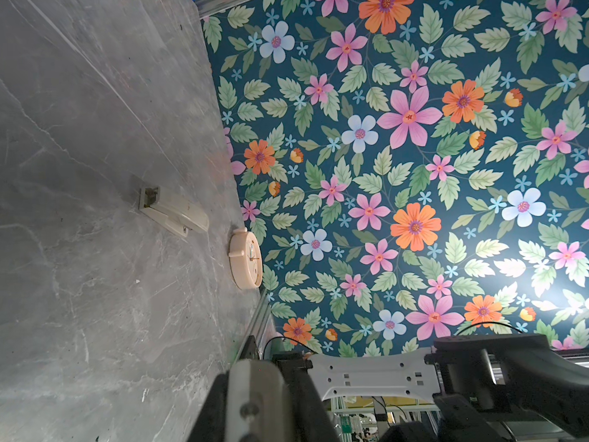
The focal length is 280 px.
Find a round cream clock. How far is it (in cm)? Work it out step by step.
Location: (244, 245)
Edges: (239, 228), (251, 288)
Apparent span = sqrt((251 - 239)^2 + (288 - 228)^2) = 61 px
Physical span: about 12.9 cm
Depth = focal length * physical span / apparent span = 280 * 12.9 / 61 = 59.2 cm
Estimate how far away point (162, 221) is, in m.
0.374
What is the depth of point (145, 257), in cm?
34.0
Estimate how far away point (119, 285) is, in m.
0.294
